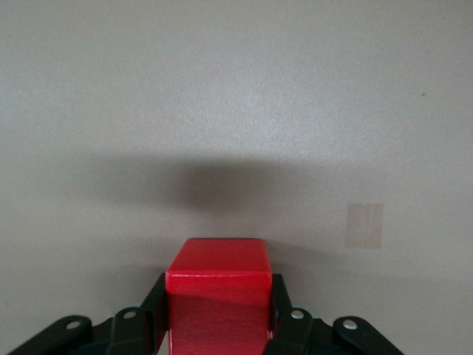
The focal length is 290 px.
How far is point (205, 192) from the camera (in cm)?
17.9
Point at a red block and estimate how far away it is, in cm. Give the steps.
Location: (217, 277)
Opposite edges: (168, 296), (270, 296)
Span in the image = 270 - 168 = 102 px
Actual span ≈ 4.9 cm
Distance from the camera = focal length · actual span / span in the image = 290 · 4.9 / 102 = 13.9 cm
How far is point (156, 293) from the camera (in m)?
0.134
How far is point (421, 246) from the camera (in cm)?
18.2
